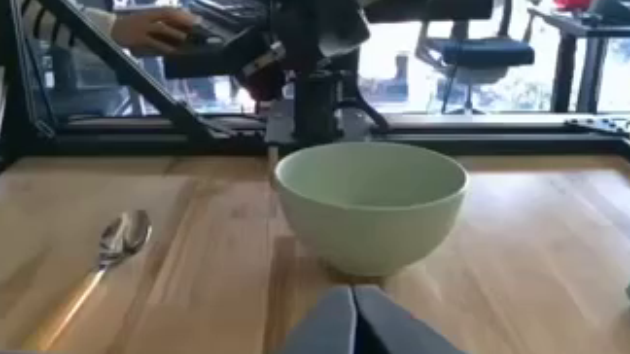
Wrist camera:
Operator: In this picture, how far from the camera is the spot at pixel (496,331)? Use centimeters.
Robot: Its depth is about 43.6 centimeters.
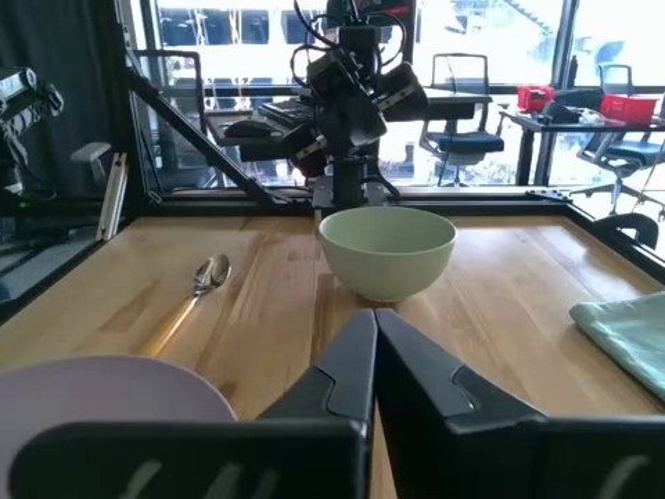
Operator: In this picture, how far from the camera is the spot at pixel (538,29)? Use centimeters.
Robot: Its depth is about 348.7 centimeters.
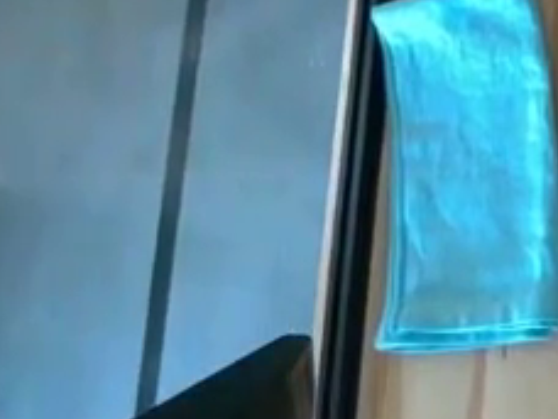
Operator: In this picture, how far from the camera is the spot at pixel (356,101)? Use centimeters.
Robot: Its depth is about 56.5 centimeters.
